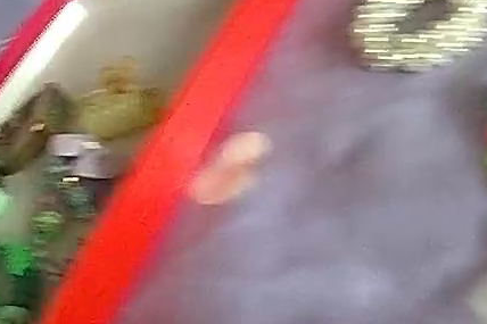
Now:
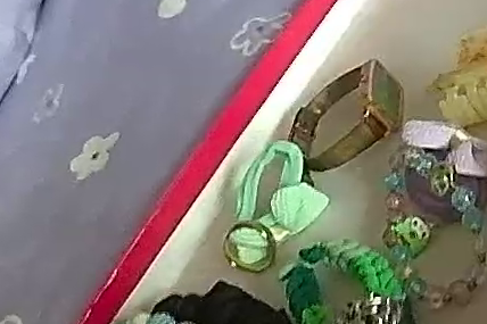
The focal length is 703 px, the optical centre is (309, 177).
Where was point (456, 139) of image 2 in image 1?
[86, 148]
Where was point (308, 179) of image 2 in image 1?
out of view
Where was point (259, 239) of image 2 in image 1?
out of view
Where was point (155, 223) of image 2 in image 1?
out of view
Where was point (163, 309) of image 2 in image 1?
out of view
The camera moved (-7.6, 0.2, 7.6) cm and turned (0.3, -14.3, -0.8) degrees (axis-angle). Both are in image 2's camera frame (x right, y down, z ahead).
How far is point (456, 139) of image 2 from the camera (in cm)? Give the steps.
Same point in image 1: (86, 148)
Lens distortion: too large to triangulate
Depth by eye: about 25.7 cm
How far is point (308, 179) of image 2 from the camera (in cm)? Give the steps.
Same point in image 1: out of view, so can't triangulate
Depth by eye: about 31.3 cm
